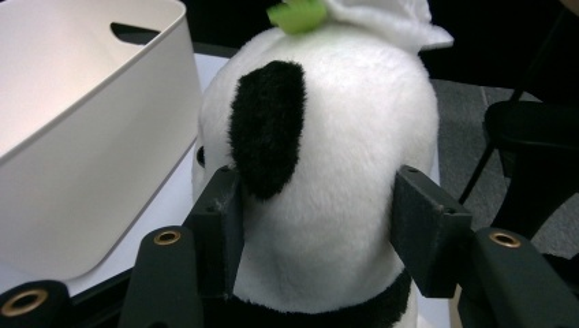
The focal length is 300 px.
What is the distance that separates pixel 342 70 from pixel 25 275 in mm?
335

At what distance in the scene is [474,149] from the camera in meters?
1.314

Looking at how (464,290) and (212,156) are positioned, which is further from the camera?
(212,156)

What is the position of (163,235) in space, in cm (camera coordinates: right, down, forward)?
(-2.9, 1.6, 6.7)

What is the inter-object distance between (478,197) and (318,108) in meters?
1.299

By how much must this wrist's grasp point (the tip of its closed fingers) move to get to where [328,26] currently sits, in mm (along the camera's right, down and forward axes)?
(7, -66, 14)

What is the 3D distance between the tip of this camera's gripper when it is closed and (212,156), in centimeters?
4.1

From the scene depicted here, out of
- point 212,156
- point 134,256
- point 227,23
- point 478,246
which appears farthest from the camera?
point 227,23

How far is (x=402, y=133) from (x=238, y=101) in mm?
54

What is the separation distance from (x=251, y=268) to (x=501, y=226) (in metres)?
0.544

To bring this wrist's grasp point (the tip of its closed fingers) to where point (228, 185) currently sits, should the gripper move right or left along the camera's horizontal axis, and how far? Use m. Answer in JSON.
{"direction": "left", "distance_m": 0.027}

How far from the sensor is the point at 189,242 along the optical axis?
0.064 metres

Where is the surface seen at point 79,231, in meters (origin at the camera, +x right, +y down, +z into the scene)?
(-0.167, 0.054, 0.235)

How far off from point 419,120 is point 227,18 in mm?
1391

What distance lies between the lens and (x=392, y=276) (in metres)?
0.107

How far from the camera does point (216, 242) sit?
7.2 centimetres

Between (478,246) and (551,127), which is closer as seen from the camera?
(478,246)

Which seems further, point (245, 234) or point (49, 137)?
point (49, 137)

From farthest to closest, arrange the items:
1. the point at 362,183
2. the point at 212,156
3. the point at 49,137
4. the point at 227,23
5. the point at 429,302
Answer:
the point at 227,23, the point at 429,302, the point at 49,137, the point at 212,156, the point at 362,183

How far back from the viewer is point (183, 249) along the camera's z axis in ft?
0.202

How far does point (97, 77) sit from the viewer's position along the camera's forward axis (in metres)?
0.393

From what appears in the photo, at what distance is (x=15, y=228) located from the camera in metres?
0.187

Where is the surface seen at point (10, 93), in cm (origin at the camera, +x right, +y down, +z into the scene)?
(-31.1, -7.8, 32.8)

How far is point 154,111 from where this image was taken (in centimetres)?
27.6

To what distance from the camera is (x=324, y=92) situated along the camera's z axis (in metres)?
0.091

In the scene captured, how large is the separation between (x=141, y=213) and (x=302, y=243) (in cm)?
27.0

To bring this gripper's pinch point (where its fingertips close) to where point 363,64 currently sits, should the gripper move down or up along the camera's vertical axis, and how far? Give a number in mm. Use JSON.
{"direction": "up", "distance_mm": 41}
